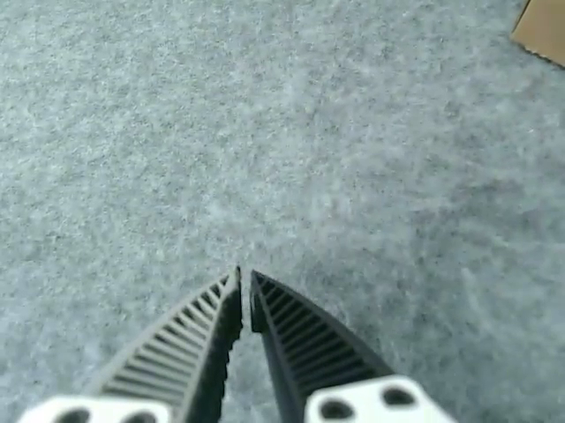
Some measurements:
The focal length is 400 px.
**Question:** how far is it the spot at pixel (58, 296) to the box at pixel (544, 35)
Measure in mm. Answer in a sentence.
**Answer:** In the real scene, the spot at pixel (58, 296) and the box at pixel (544, 35) are separated by 273 mm, point to point.

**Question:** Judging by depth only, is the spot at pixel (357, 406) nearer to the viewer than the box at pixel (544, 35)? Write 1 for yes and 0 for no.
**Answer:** 1

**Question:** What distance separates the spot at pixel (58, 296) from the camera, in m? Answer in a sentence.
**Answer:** Seen from the camera, the spot at pixel (58, 296) lies at a depth of 0.195 m.

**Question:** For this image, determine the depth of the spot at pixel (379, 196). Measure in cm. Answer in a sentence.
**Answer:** Looking through the camera, the spot at pixel (379, 196) is about 19.0 cm away.

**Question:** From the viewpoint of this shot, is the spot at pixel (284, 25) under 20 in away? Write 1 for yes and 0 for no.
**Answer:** 1

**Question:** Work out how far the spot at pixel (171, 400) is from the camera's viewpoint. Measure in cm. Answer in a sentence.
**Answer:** Measured from the camera, the spot at pixel (171, 400) is 7.8 cm away.

